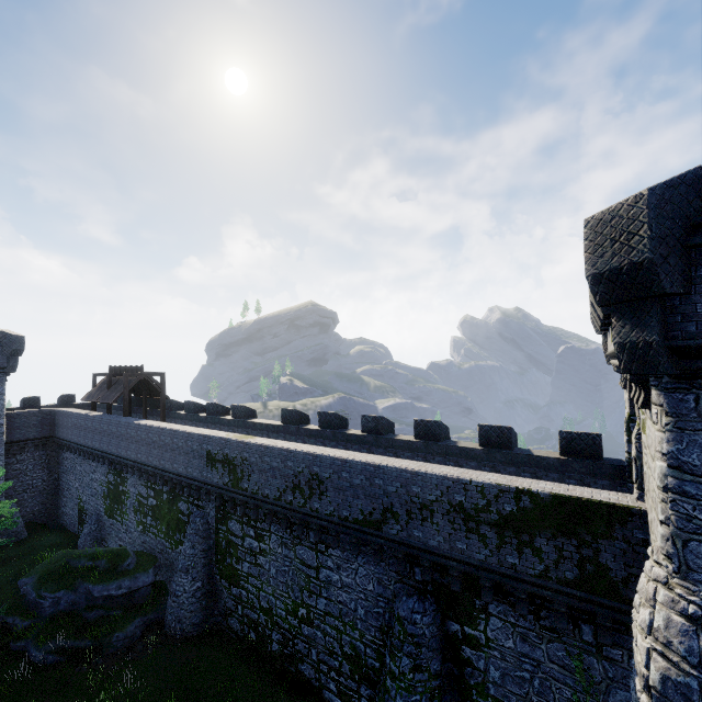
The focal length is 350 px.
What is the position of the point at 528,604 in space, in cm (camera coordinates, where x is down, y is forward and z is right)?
(754, 1042, 526)

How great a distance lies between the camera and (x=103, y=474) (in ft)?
91.0

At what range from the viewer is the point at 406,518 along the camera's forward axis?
12266 mm

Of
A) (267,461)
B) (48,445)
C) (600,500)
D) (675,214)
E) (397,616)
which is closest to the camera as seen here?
(675,214)

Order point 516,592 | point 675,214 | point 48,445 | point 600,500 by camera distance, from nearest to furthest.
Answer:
point 675,214
point 600,500
point 516,592
point 48,445

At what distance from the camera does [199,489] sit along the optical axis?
20.1 metres

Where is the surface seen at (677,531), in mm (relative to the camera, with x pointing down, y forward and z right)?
(3303, 6426, 5974)

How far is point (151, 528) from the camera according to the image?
2328 centimetres

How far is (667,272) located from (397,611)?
12.8 meters

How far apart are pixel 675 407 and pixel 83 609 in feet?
86.0

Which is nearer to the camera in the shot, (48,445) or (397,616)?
(397,616)

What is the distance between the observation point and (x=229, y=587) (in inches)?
730

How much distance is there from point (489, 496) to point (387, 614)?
665cm

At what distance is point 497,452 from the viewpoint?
14344 millimetres

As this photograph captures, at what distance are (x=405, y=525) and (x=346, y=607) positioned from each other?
5.16 meters

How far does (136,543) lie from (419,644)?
21.8 metres

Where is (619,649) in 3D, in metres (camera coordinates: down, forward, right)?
(7.88, 9.25, 7.07)

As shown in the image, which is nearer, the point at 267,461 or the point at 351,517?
the point at 351,517

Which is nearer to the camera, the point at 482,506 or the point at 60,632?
the point at 482,506

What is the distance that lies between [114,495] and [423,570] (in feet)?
82.5

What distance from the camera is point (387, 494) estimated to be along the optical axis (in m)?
12.7

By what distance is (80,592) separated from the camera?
18.6 metres

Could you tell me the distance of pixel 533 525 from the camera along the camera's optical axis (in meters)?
10.0
